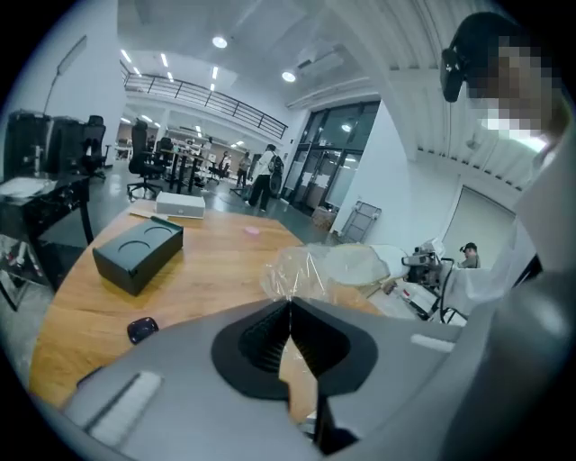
Prompt: How far from the camera would you say the point at x=160, y=237 is?
[A] 0.31 meters
[B] 0.22 meters
Response: [A]

Prompt: The point at x=332, y=221 further away than the point at x=259, y=181?
[A] Yes
[B] No
Response: [A]

Prompt: Is the point at x=221, y=194 nearer to the camera than the point at x=177, y=237, or the other way round?
[A] the point at x=221, y=194
[B] the point at x=177, y=237
Response: [B]

Prompt: I'd like to know which is nearer the camera: the point at x=368, y=131 or the point at x=232, y=250.
[A] the point at x=368, y=131
[B] the point at x=232, y=250
Response: [B]

